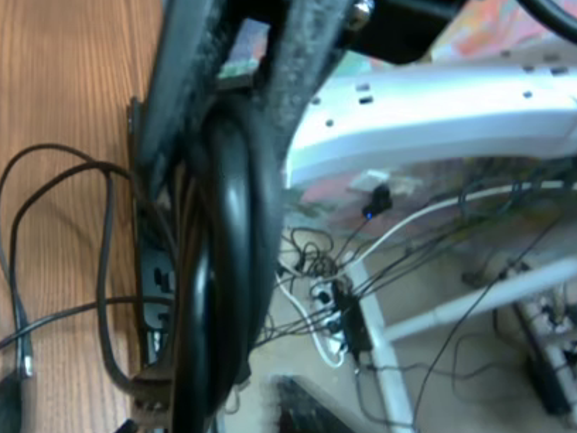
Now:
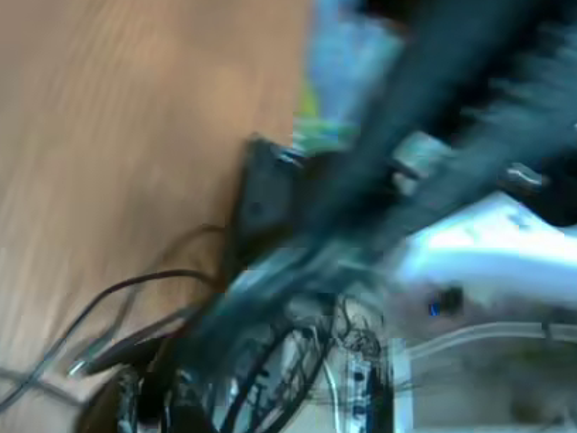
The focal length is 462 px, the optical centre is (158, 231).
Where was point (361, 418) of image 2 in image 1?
[339, 334]
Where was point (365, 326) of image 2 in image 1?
[317, 251]
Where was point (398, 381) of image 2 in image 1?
[359, 289]
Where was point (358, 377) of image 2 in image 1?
[324, 298]
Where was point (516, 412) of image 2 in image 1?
[468, 280]
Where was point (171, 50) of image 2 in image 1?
[25, 39]
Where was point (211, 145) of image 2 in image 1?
[92, 120]
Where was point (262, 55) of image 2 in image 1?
[119, 20]
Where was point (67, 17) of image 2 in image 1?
out of view
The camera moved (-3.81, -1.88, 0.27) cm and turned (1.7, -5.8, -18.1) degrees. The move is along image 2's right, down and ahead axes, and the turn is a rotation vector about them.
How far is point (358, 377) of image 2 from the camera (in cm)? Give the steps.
Same point in image 1: (324, 298)
Lens distortion: small
Corrected for the turn = (324, 298) rotated by (-1.7, 5.8, 18.1) degrees = (346, 373)
Parallax in x = 346 - 358 = -12 px
Pixels from centre = 346 - 158 = 188 px
Depth = (focal length · move right - pixels from centre · move ahead) / parallax = (462 · (-3.81) - 188 · 0.27) / (-12) = (-1760.22 - 50.76) / (-12) = -1810.98 / (-12) = 150.9 cm
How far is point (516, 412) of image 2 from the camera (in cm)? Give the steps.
Same point in image 1: (468, 280)
Lens distortion: too large to triangulate
Estimated depth ≈ 173.6 cm
